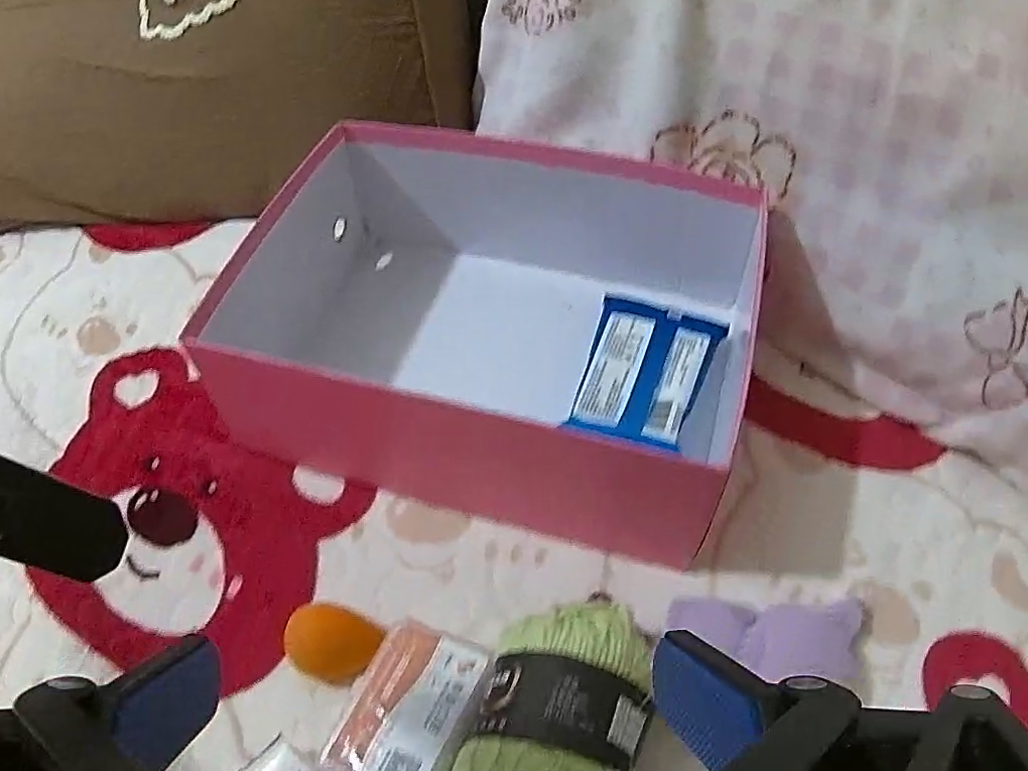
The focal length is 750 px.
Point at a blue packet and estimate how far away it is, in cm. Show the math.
Location: (649, 360)
Edge pixels: (588, 356), (699, 393)
Size in pixels = √((699 - 588)² + (393 - 356)²) = 117 px
Actual size ≈ 7.1 cm
Distance from the camera = focal length × actual size / size in pixels = 750 × 7.1 / 117 = 45.5 cm
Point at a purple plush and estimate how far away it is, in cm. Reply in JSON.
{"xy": [783, 641], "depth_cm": 32.4}
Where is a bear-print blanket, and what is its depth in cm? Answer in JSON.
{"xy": [44, 332], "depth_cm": 56.1}
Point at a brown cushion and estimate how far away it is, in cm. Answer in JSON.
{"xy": [89, 100], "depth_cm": 55.4}
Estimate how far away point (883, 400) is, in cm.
41.6
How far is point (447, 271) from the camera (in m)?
0.528
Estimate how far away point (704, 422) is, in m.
0.408
